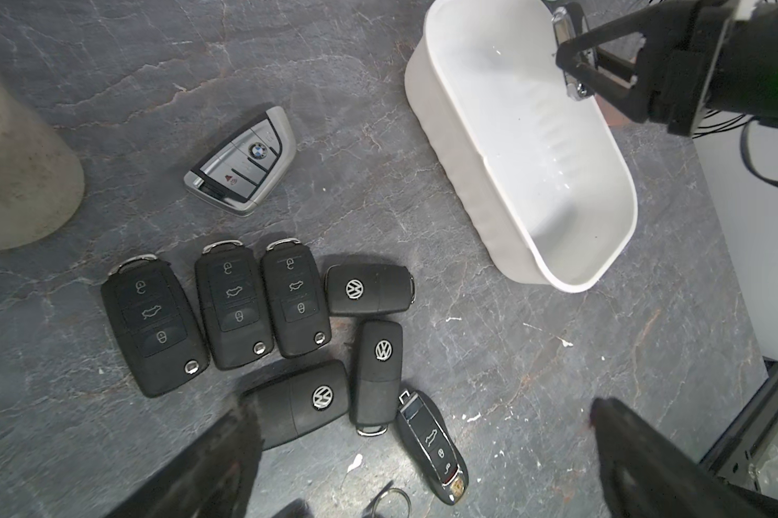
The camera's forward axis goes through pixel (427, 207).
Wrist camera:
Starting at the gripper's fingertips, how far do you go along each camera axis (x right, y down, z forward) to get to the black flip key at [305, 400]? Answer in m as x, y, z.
(-0.072, 0.053, 0.116)
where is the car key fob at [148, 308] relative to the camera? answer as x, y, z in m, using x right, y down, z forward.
(-0.145, 0.046, 0.183)
